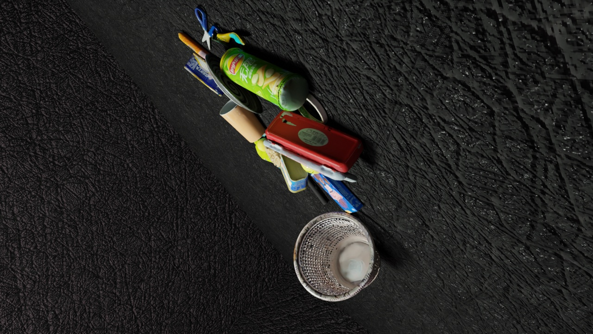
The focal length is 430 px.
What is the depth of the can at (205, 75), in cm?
113.7
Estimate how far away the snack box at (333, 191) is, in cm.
108.3
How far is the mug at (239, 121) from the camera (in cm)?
119.9
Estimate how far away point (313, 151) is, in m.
0.806
